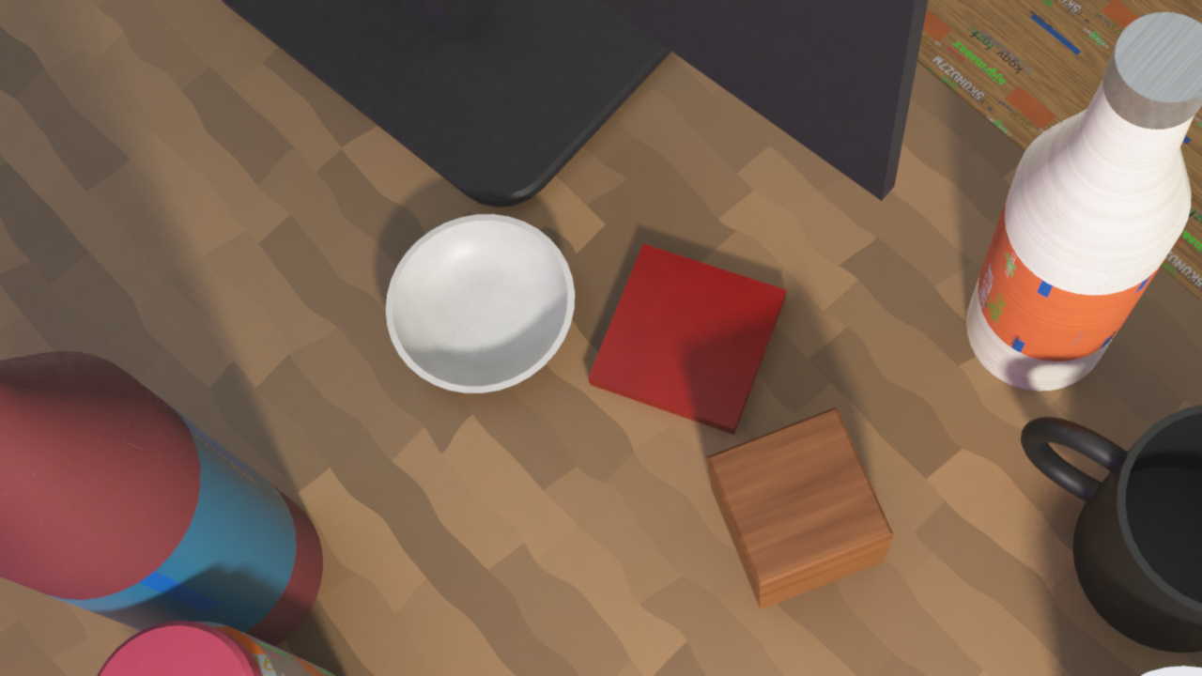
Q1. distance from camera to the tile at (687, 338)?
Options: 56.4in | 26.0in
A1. 26.0in

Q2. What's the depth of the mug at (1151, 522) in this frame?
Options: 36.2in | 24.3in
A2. 24.3in

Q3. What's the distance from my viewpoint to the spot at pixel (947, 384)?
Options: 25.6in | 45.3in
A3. 25.6in

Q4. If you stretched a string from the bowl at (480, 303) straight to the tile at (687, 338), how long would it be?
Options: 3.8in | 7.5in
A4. 3.8in

